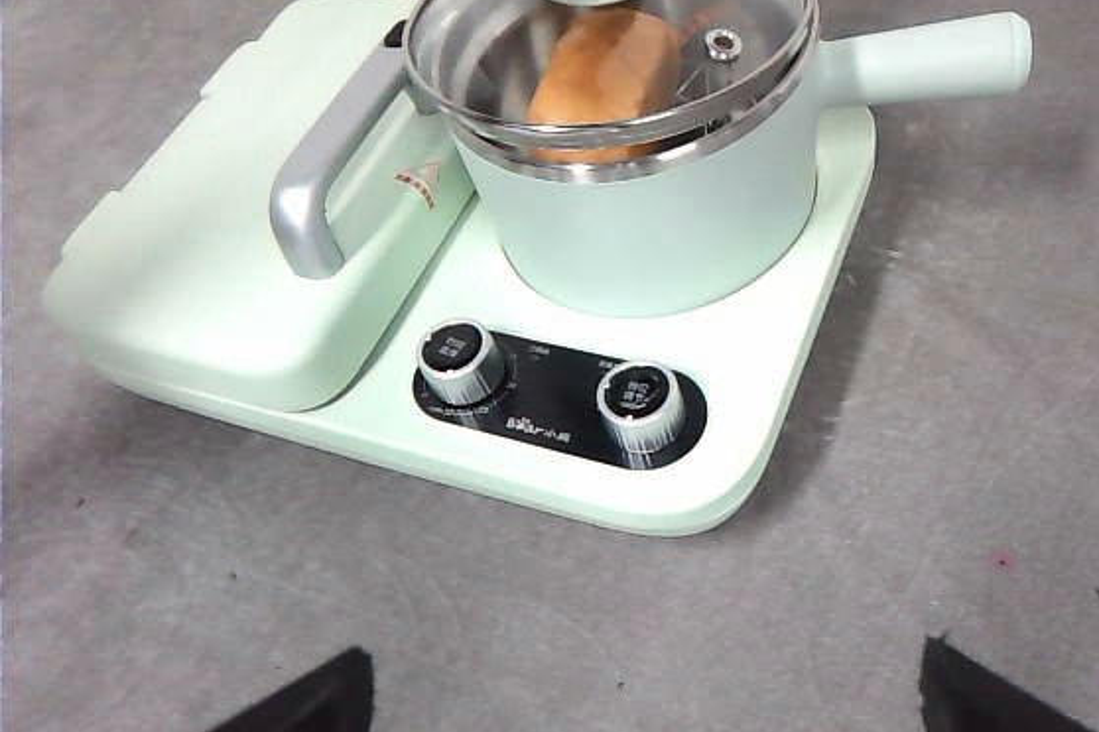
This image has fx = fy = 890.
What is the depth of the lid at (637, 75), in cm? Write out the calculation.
Real size ≈ 14.3 cm
Edge pixels: (414, 75), (780, 75)
Apparent size = 780 - 414 = 366 px
Depth = focal length × real size / apparent size = 890 × 14.3 / 366 = 34.8 cm
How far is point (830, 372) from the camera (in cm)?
42.7
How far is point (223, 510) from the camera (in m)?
0.445
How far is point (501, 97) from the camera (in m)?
0.372
